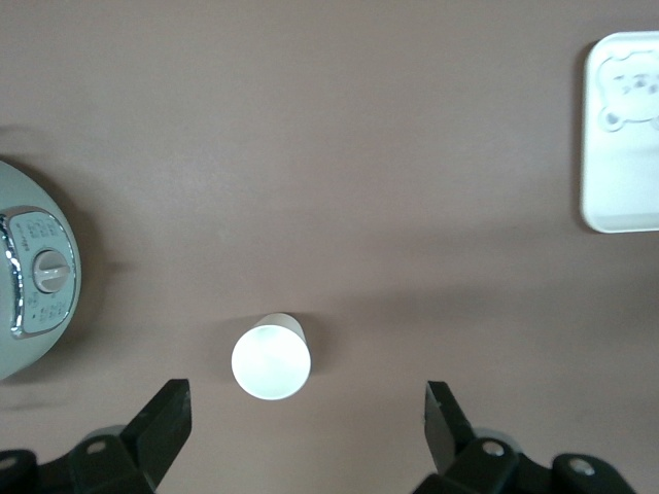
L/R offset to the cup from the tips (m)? 0.050 to the left
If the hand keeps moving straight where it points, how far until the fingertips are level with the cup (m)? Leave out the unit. 0.220
